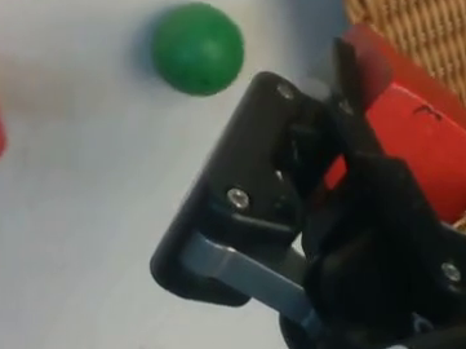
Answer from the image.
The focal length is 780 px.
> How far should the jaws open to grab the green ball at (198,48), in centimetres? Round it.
4 centimetres
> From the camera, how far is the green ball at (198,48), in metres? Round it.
0.36 metres
